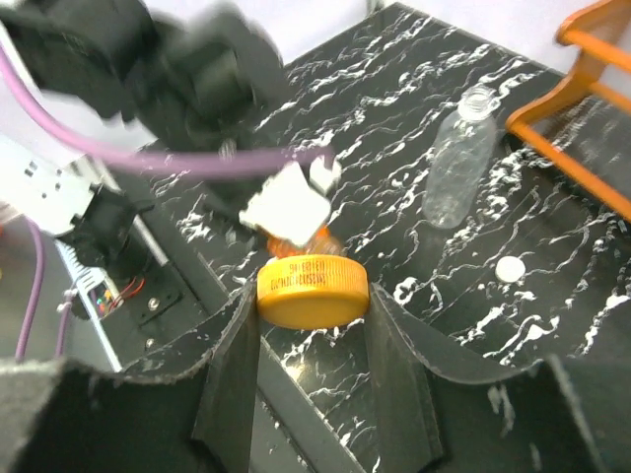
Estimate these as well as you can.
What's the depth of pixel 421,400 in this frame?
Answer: About 0.074 m.
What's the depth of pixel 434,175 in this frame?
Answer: About 0.485 m.
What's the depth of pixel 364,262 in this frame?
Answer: About 0.539 m.
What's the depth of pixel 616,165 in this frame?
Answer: About 0.574 m.
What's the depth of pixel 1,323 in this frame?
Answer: About 0.556 m.
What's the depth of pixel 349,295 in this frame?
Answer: About 0.124 m.
